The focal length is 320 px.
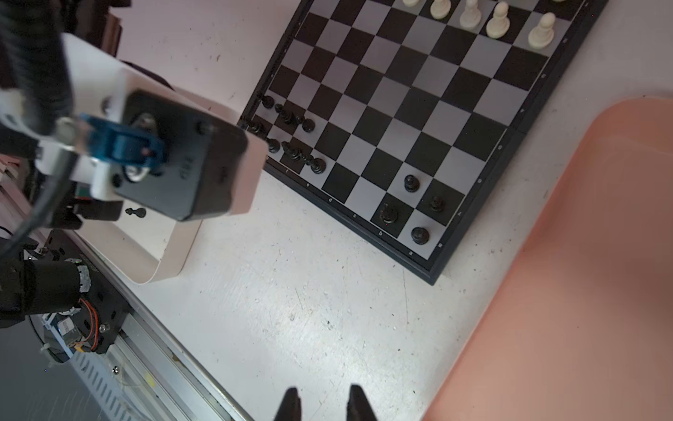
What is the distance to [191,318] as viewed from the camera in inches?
13.78

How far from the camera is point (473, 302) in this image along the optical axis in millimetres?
255

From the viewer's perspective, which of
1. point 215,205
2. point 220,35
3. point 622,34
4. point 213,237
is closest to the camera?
point 215,205

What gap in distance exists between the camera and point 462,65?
0.881ft

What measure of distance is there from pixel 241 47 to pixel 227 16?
0.171 feet

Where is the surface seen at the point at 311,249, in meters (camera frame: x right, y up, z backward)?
(-0.026, -0.037, -0.311)

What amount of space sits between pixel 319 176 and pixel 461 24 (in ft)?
0.544

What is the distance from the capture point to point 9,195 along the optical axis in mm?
527

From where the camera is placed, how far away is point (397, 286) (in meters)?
0.277

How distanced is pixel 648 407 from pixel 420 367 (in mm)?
140

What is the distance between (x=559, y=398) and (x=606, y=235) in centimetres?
11.1

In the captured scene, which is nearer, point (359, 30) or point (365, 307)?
point (365, 307)

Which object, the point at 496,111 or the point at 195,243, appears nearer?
the point at 496,111

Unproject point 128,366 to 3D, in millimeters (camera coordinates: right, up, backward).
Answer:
(-253, -178, -368)

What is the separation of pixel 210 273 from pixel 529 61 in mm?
349

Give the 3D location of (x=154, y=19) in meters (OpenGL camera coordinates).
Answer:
(-0.265, 0.258, -0.458)

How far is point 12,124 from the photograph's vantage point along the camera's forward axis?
9.3cm

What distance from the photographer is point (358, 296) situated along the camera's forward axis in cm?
28.8

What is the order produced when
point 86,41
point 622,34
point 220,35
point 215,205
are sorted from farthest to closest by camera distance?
point 220,35, point 622,34, point 86,41, point 215,205

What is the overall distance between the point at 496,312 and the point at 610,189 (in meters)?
0.113

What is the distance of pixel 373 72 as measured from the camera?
29.6cm

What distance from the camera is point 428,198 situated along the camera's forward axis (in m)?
0.260

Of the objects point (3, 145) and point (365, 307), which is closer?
point (3, 145)
